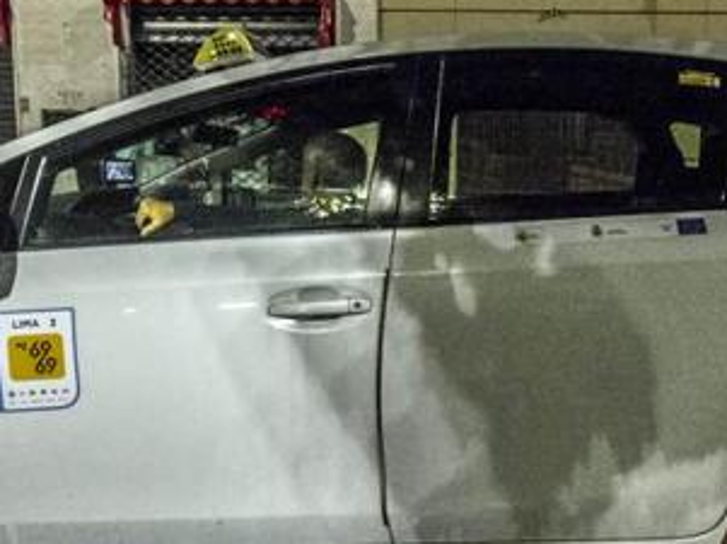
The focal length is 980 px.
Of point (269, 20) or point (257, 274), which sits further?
point (269, 20)

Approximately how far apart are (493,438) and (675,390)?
49 centimetres

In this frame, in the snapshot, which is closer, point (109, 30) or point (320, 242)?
point (320, 242)

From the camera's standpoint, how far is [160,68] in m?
11.2

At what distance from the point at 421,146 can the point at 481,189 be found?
0.69ft

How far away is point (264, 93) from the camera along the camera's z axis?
2753mm

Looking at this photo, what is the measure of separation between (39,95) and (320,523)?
9726 millimetres

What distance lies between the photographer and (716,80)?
104 inches

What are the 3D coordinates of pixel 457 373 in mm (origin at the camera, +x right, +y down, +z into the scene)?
(248, 264, 2536)

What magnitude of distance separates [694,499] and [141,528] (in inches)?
58.8

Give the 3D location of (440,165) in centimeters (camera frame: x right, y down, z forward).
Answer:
(21, -29, 264)

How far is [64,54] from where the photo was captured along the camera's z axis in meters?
11.2

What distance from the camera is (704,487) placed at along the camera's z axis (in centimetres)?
256

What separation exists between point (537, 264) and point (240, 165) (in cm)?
93

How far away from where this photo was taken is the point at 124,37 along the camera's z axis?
35.8 ft

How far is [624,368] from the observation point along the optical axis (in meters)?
2.51

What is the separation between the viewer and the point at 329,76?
2.75 metres

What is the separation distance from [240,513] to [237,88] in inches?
45.5

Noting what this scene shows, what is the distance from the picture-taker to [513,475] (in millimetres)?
2583

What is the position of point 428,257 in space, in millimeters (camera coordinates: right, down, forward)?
(173, -38, 2545)

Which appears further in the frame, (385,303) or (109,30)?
(109,30)
